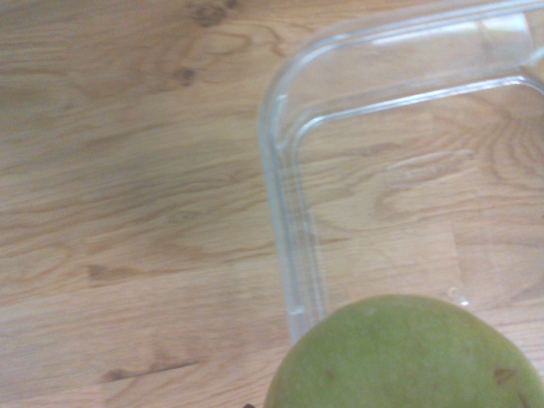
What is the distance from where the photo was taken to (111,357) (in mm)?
305

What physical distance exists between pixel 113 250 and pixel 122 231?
0.040 feet

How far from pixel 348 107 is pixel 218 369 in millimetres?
179

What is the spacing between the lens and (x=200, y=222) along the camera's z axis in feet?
1.03

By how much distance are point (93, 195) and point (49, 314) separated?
75mm

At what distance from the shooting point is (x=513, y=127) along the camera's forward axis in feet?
1.11

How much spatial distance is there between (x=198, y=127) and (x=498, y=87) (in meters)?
0.19

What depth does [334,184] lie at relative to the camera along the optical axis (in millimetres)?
336

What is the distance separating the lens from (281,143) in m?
0.32

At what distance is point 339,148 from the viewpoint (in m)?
0.34

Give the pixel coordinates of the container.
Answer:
(285, 169)

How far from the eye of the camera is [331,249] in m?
0.33

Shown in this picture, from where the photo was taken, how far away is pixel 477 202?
0.33m

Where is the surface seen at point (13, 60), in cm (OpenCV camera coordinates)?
(-15.8, -8.4, 31.6)

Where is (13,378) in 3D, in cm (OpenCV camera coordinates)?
(-15.2, 10.5, 30.3)
